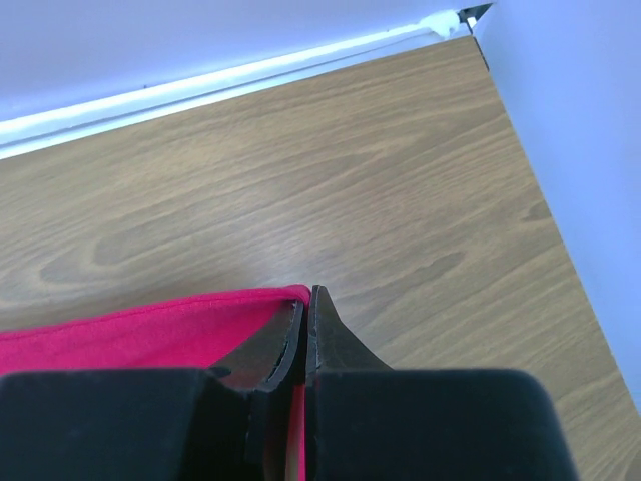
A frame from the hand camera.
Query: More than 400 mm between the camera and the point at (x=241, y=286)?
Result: No.
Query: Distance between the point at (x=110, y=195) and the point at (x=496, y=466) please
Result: Approx. 205 mm.
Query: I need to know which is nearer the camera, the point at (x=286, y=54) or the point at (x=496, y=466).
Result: The point at (x=496, y=466).
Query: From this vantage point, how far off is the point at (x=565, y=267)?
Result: Approx. 251 mm.
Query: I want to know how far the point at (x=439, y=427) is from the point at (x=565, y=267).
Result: Approx. 265 mm.
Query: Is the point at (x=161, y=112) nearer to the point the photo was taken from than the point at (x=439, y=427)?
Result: No.
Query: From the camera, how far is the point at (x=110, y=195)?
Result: Approx. 193 mm.
